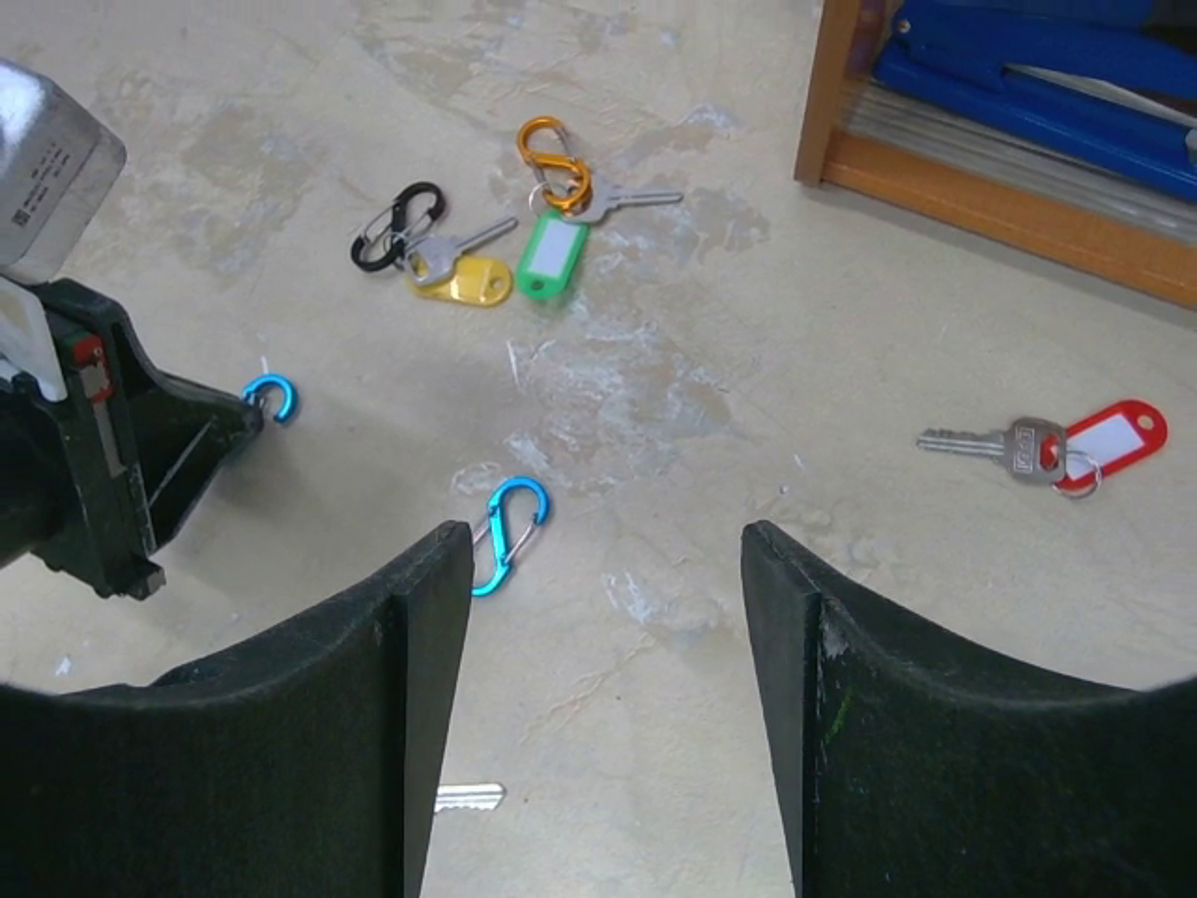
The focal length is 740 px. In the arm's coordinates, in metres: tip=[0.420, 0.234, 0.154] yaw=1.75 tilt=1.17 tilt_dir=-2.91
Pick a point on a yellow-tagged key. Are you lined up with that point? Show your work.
Yellow-tagged key: at (479, 281)
Going straight down, the gripper lands at: (658, 595)
Offset right in the picture ≈ -0.073 m
Offset up in the picture ≈ 0.135 m
Picture right, in the arm's axes = (cos(yaw), sin(yaw)) = (cos(1.75), sin(1.75)) = (-0.178, 0.984)
Picture up, in the arm's axes = (-sin(yaw), cos(yaw)) = (-0.984, -0.178)
Move = offset right * picture right + offset up * picture up = -0.073 * (-0.178, 0.984) + 0.135 * (-0.984, -0.178) = (-0.120, -0.096) m
New position = tip + move = (0.420, 0.234) + (-0.120, -0.096) = (0.300, 0.138) m
Length of the move = sqrt((-0.120)^2 + (-0.096)^2) = 0.154 m
Lined up (within 0.02 m)? 0.154 >= 0.02, so no
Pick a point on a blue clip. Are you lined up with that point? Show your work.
Blue clip: at (505, 556)
Going straight down, the gripper lands at: (658, 595)
Offset right in the picture ≈ -0.059 m
Offset up in the picture ≈ 0.016 m
Picture right, in the arm's axes = (cos(yaw), sin(yaw)) = (cos(1.75), sin(1.75)) = (-0.178, 0.984)
Picture up, in the arm's axes = (-sin(yaw), cos(yaw)) = (-0.984, -0.178)
Move = offset right * picture right + offset up * picture up = -0.059 * (-0.178, 0.984) + 0.016 * (-0.984, -0.178) = (-0.005, -0.061) m
New position = tip + move = (0.420, 0.234) + (-0.005, -0.061) = (0.415, 0.173) m
Length of the move = sqrt((-0.005)^2 + (-0.061)^2) = 0.061 m
Lined up (within 0.02 m)? 0.061 >= 0.02, so no
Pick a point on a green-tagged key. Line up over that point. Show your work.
Green-tagged key: at (558, 238)
Going straight down, the gripper lands at: (658, 595)
Offset right in the picture ≈ -0.038 m
Offset up in the picture ≈ 0.151 m
Picture right, in the arm's axes = (cos(yaw), sin(yaw)) = (cos(1.75), sin(1.75)) = (-0.178, 0.984)
Picture up, in the arm's axes = (-sin(yaw), cos(yaw)) = (-0.984, -0.178)
Move = offset right * picture right + offset up * picture up = -0.038 * (-0.178, 0.984) + 0.151 * (-0.984, -0.178) = (-0.142, -0.064) m
New position = tip + move = (0.420, 0.234) + (-0.142, -0.064) = (0.278, 0.170) m
Length of the move = sqrt((-0.142)^2 + (-0.064)^2) = 0.156 m
Lined up before moving (within 0.02 m)? 0.156 >= 0.02, so no
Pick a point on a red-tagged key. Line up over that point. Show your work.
Red-tagged key: at (1128, 431)
Going straight down, the gripper lands at: (658, 595)
Offset right in the picture ≈ 0.177 m
Offset up in the picture ≈ 0.056 m
Picture right, in the arm's axes = (cos(yaw), sin(yaw)) = (cos(1.75), sin(1.75)) = (-0.178, 0.984)
Picture up, in the arm's axes = (-sin(yaw), cos(yaw)) = (-0.984, -0.178)
Move = offset right * picture right + offset up * picture up = 0.177 * (-0.178, 0.984) + 0.056 * (-0.984, -0.178) = (-0.087, 0.164) m
New position = tip + move = (0.420, 0.234) + (-0.087, 0.164) = (0.333, 0.398) m
Length of the move = sqrt((-0.087)^2 + 0.164^2) = 0.186 m
Lined up before moving (within 0.02 m)? 0.186 >= 0.02, so no
